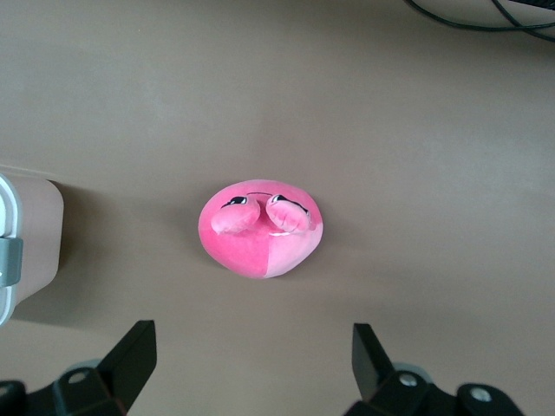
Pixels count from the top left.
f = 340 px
Say the gripper slides left. Does it end up farther from the lid?
A. Yes
B. No
-> B
Which side of the image would the lid move toward on its way to the toy, the left or the right?
A. right
B. left
-> A
Based on this camera view, which vertical direction (up or down) moves the gripper toward the lid?
A. down
B. up
-> B
